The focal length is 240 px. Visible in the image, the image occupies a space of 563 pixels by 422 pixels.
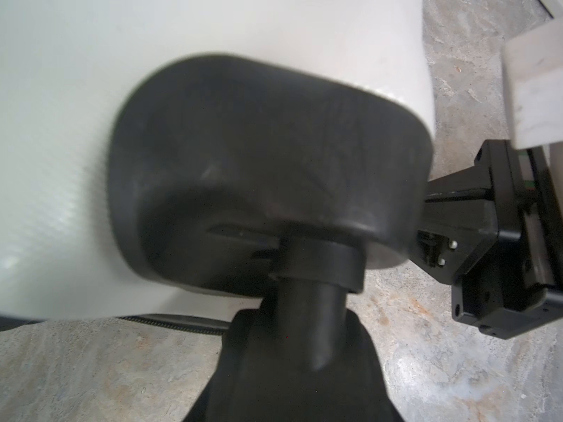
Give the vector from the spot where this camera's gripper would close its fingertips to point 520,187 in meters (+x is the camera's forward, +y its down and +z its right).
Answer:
(0.031, -0.067, 0.126)

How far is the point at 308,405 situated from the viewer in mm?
44

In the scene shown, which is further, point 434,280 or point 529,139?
point 434,280

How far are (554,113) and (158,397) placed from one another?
12.16 inches

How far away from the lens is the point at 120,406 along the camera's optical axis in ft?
0.683

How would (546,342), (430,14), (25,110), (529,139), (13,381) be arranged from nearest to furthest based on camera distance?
1. (25,110)
2. (529,139)
3. (13,381)
4. (546,342)
5. (430,14)

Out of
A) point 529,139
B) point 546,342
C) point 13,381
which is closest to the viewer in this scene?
point 529,139

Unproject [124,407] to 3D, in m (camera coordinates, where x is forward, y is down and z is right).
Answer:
(0.208, 0.165, -0.140)

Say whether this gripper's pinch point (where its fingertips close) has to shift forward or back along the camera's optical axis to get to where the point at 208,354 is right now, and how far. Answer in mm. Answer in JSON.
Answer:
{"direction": "forward", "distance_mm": 131}

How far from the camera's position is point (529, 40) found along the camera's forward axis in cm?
8.1

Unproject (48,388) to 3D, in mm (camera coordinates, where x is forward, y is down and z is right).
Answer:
(210, 149, -208)

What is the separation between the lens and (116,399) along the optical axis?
8.26 inches

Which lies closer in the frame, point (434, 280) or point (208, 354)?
point (208, 354)

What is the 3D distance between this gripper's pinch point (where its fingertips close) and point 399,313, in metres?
0.199

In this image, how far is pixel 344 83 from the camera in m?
0.049

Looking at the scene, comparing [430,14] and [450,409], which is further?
[430,14]

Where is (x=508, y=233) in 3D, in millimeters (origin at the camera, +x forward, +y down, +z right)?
(114, 11, 115)

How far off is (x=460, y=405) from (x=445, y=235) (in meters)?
0.203

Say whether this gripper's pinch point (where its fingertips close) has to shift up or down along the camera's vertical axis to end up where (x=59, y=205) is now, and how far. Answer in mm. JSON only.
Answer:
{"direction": "up", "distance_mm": 57}

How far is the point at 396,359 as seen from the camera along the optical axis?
0.749 feet

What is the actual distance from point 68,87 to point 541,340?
407mm

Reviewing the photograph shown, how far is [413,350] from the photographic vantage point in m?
0.231

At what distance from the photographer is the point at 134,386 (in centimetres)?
21.3

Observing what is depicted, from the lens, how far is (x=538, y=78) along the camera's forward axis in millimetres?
75

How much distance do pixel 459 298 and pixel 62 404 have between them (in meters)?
0.332

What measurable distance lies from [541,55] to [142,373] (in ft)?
1.036

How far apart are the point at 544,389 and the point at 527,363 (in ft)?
0.087
